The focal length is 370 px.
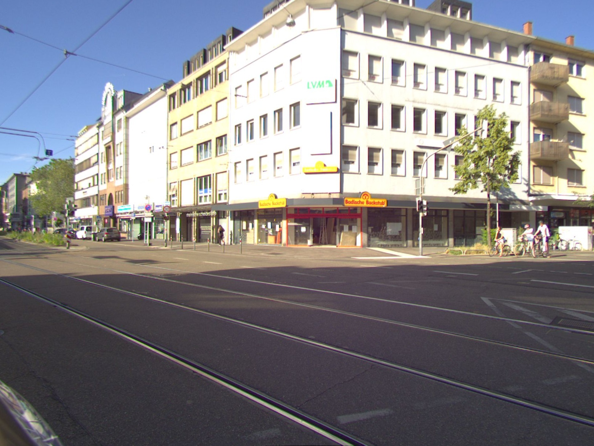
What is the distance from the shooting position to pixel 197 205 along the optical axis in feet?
120

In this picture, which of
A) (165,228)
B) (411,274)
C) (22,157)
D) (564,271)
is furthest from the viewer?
(165,228)

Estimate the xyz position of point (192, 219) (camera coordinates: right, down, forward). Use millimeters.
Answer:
(-10235, -317, 36931)

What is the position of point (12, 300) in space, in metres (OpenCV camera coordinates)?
(-5.69, 1.51, 7.69)

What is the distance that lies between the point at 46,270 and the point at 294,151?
643 inches

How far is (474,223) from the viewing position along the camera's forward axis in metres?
27.3

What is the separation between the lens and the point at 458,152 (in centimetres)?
2436

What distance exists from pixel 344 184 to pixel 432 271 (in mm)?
12366

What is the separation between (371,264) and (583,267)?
321 inches

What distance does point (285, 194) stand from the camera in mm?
25988

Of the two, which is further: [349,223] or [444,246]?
[349,223]

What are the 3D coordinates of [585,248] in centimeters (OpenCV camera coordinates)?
(1954, 169, 2419)

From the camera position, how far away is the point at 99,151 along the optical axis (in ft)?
203

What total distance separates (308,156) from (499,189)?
12.3m

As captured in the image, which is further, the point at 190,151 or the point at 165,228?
the point at 165,228

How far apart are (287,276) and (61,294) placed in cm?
575

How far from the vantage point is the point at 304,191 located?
80.4 ft

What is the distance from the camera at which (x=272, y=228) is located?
32251mm

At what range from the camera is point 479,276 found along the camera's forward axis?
11.3 m

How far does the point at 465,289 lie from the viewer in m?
8.61

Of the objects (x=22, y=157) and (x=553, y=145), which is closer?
(x=22, y=157)

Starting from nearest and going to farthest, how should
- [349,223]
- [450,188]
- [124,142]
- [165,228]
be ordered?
[450,188] < [349,223] < [165,228] < [124,142]

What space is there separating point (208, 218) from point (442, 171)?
21.0m
